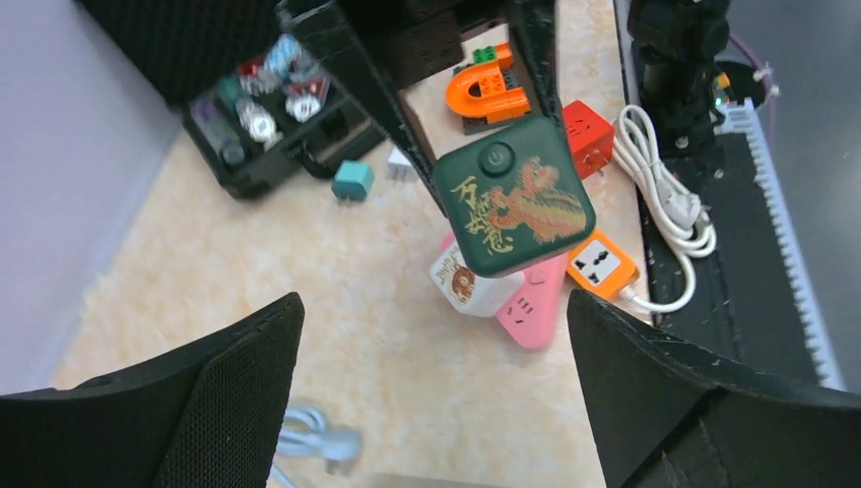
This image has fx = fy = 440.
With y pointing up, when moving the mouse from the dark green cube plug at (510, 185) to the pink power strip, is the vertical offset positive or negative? negative
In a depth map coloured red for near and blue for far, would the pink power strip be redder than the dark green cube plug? no
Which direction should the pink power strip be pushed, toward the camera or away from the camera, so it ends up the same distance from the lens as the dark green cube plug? toward the camera
